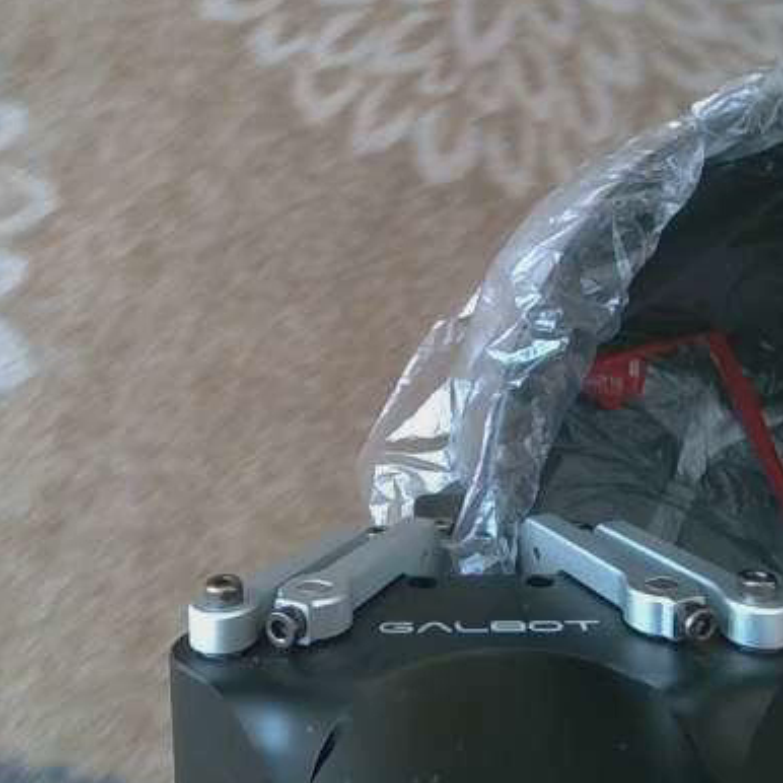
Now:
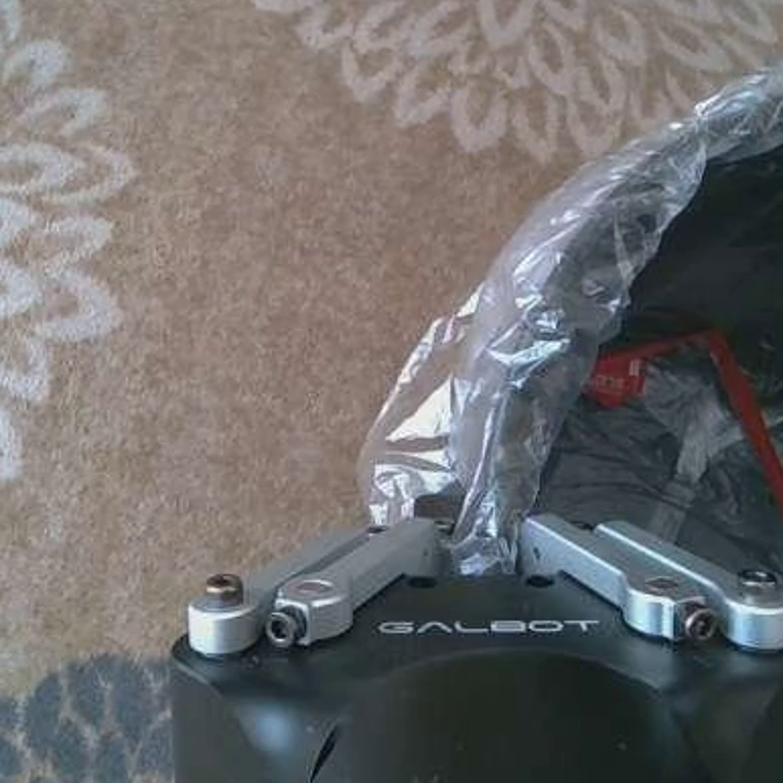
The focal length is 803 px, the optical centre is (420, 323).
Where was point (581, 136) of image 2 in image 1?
[560, 168]
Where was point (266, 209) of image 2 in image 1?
[203, 247]
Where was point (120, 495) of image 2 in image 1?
[20, 575]
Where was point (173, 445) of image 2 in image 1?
[83, 518]
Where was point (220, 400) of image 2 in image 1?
[138, 467]
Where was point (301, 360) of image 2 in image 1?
[232, 421]
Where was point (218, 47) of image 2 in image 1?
[157, 60]
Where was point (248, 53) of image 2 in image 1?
[191, 68]
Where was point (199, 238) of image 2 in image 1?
[126, 278]
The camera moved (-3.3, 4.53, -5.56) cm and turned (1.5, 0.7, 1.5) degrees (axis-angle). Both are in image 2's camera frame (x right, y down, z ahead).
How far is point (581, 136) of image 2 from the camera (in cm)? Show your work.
Same point in image 1: (560, 168)
Lens distortion: small
Corrected for the turn = (560, 168) rotated by (-1.5, -0.7, -1.5) degrees = (545, 187)
Parallax in y = 187 - 136 = 51 px
Pixels from centre = 187 - 323 = -136 px
Depth = (focal length × move down - pixels from centre × move ahead) / parallax = (803 × 4.53 - (-136) × (-5.56)) / 51 = (3637.59 - 756.16) / 51 = 2881.43 / 51 = 56.5 cm
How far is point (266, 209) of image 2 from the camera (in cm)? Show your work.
Same point in image 1: (203, 247)
Lens distortion: small
Corrected for the turn = (203, 247) rotated by (-1.5, -0.7, -1.5) degrees = (191, 274)
Parallax in x = 191 - 266 = -75 px
Pixels from centre = 191 - 420 = -229 px
Depth = (focal length × move right - pixels from centre × move ahead) / parallax = (803 × (-3.3) - (-229) × (-5.56)) / (-75) = (-2649.9 - 1273.24) / (-75) = -3923.14 / (-75) = 52.3 cm
